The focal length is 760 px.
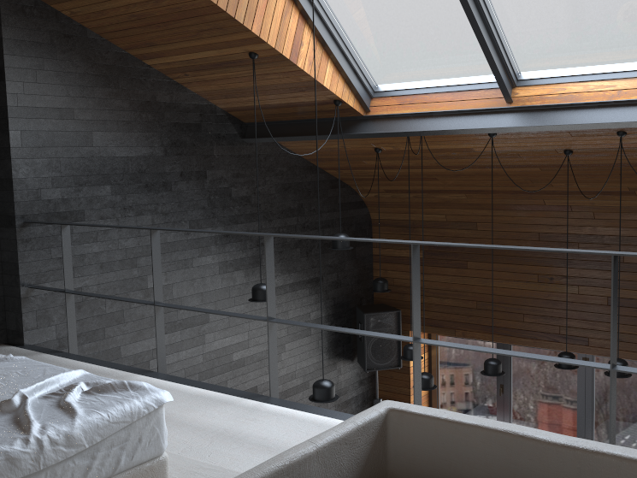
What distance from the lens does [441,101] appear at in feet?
20.0

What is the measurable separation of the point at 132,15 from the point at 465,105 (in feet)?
8.56

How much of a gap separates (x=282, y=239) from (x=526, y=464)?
19.6ft

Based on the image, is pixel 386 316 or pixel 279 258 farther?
pixel 386 316

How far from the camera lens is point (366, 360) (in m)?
8.58

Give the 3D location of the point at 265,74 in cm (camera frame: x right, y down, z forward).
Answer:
(-42, -131, 608)

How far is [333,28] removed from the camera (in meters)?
6.03

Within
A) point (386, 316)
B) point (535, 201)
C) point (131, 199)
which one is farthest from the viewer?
point (386, 316)

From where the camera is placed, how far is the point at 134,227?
481 cm

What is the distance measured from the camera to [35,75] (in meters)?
5.56

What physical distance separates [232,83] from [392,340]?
3699 millimetres

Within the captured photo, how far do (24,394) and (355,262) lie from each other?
6.88 meters

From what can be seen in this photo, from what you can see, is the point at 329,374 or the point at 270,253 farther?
the point at 329,374

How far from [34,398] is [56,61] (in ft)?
13.2

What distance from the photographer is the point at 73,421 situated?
207 centimetres

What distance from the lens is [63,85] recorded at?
575 cm

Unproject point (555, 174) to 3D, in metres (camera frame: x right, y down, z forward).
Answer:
(2.19, -0.60, 6.97)

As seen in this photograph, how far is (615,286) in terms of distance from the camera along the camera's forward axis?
3.06 metres

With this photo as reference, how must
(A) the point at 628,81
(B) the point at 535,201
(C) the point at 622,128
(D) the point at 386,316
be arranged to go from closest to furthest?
(A) the point at 628,81 < (C) the point at 622,128 < (B) the point at 535,201 < (D) the point at 386,316

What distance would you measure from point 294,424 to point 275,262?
4.09 meters

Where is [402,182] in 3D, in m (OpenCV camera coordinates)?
(0.91, -0.61, 8.24)

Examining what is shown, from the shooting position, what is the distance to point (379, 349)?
29.8 ft
